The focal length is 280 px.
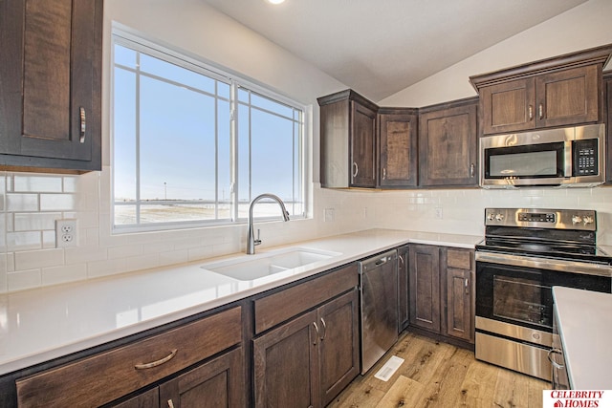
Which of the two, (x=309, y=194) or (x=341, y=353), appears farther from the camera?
(x=309, y=194)

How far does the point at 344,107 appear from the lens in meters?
2.61

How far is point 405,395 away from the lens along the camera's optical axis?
6.25 ft

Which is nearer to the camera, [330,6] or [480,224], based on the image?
[330,6]

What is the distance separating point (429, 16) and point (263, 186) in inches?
73.2

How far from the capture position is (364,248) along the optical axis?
7.07 feet

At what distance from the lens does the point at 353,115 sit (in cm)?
262

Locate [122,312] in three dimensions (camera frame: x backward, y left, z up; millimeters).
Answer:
(-953, 614, -366)

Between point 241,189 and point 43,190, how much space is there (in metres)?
1.13

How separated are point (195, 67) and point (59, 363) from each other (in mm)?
1738

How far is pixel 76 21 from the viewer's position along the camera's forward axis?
1.04 meters

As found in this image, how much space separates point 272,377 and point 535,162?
2.49 meters

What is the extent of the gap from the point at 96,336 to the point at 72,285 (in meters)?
0.62

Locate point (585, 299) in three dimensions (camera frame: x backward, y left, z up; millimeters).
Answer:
(-1042, -1026, -351)

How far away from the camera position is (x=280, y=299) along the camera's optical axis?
138 centimetres

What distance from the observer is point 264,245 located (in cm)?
218

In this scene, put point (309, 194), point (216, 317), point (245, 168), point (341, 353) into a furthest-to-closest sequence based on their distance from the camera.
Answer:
1. point (309, 194)
2. point (245, 168)
3. point (341, 353)
4. point (216, 317)

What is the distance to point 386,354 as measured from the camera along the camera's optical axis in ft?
7.83

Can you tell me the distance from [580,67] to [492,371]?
2377mm

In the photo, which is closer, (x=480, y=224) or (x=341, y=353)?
(x=341, y=353)

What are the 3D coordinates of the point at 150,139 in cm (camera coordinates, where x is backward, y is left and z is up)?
(-168, 92, 38)

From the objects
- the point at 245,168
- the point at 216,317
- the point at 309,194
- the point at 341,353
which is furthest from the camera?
the point at 309,194

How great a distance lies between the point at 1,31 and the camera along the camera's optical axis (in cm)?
88
